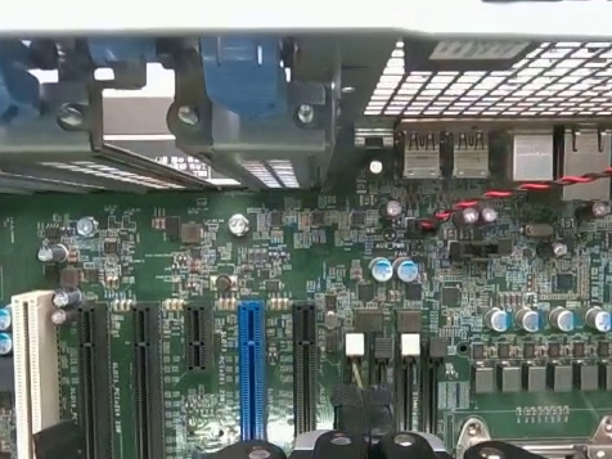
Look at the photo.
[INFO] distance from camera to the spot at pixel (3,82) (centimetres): 7.8
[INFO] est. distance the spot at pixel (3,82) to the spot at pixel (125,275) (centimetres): 13.2
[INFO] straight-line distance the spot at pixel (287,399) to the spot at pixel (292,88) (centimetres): 14.5
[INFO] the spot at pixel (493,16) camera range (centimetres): 4.8
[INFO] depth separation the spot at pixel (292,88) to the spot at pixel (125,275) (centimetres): 11.4
